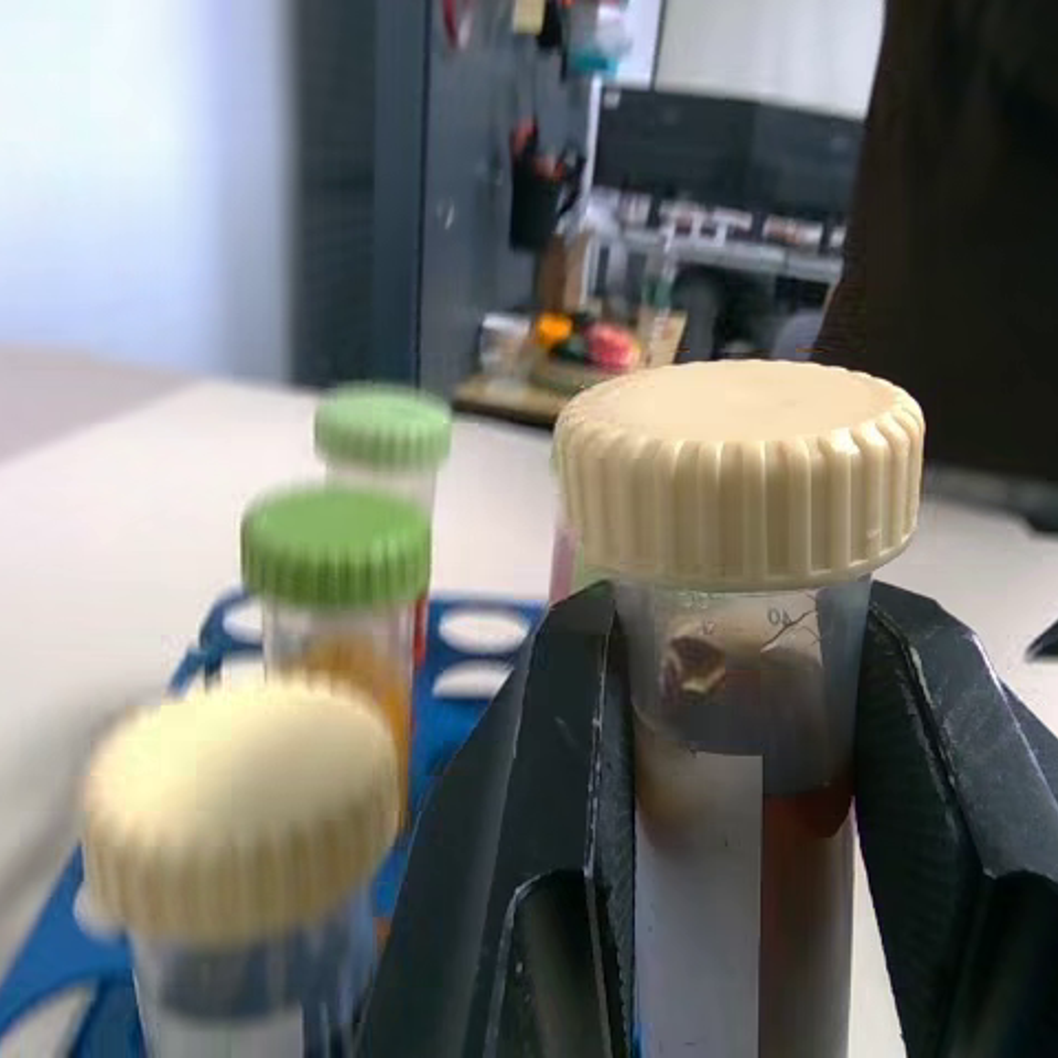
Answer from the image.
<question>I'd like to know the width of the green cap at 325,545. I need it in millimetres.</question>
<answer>Approx. 33 millimetres</answer>
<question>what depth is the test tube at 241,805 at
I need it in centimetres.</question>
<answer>Approx. 9.8 centimetres</answer>
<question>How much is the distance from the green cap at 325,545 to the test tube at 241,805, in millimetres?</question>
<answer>Approx. 67 millimetres</answer>
